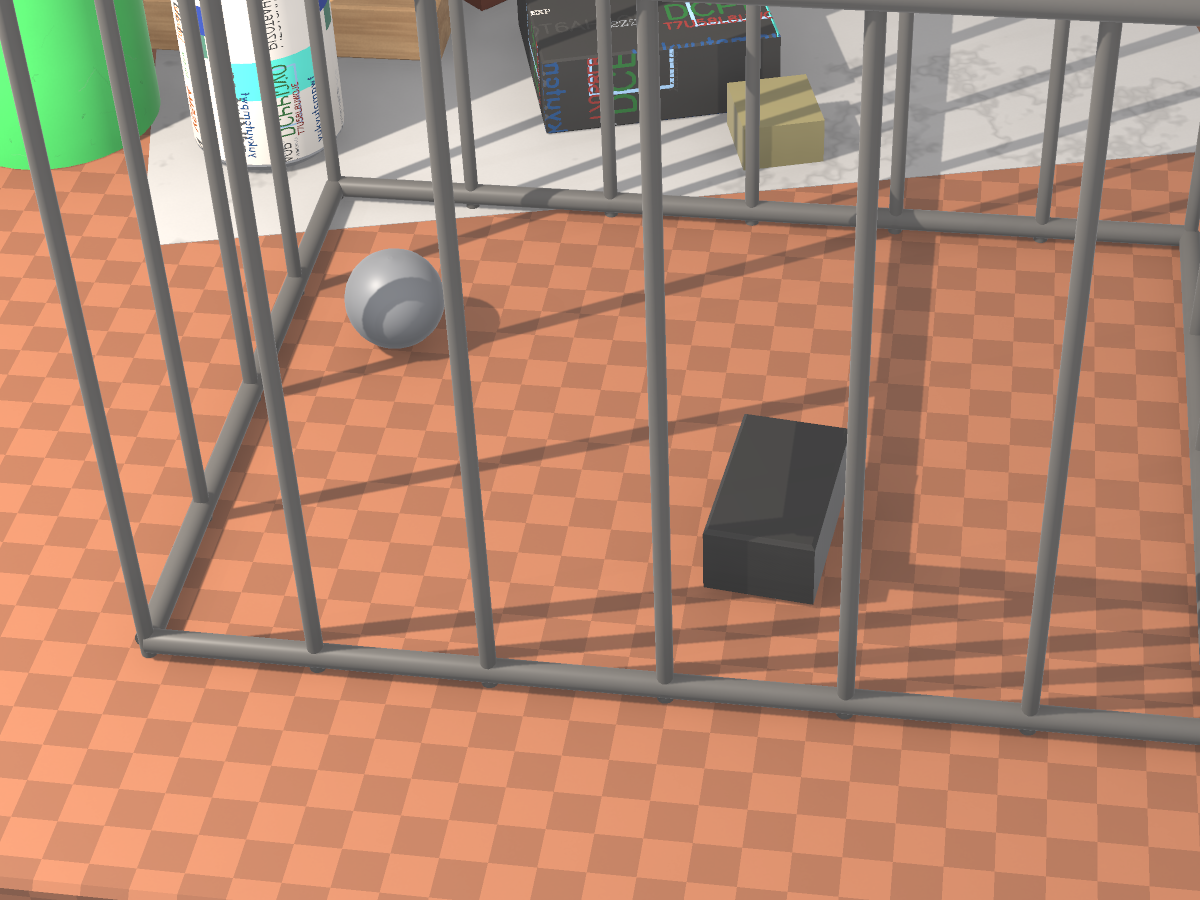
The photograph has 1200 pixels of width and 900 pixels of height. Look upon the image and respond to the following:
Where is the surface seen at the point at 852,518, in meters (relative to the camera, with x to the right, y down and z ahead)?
(0.061, 0.017, 0.578)

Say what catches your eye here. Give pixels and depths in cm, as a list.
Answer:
- block [776,509]: 65.4 cm

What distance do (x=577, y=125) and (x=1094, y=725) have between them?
322 mm

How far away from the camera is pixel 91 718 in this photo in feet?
2.083

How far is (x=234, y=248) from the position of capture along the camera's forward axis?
0.695 metres

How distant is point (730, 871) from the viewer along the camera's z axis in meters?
0.588

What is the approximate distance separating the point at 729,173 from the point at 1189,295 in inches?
6.47

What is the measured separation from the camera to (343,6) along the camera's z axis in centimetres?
86.9

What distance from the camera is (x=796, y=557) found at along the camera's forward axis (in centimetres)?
64.6

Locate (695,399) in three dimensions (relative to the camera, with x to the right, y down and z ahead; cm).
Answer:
(2.9, -1.5, 72.7)

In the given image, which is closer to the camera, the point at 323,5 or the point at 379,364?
the point at 379,364

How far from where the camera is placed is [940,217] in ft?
2.561

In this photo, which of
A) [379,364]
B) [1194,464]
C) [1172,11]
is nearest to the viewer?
[1172,11]

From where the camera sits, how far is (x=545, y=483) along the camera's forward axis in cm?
70.0

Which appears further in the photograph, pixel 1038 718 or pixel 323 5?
pixel 323 5

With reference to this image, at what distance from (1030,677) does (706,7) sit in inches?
12.94

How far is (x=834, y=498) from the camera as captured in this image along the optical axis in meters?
0.667

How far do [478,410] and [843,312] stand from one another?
4.81 inches
